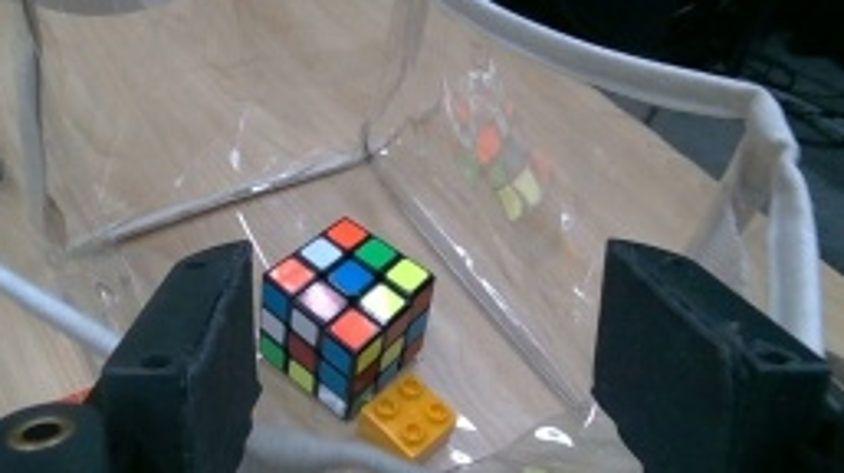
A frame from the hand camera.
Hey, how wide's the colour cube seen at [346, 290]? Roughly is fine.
Somewhere near 7 cm.
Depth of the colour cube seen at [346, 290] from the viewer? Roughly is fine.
Roughly 30 cm from the viewpoint.
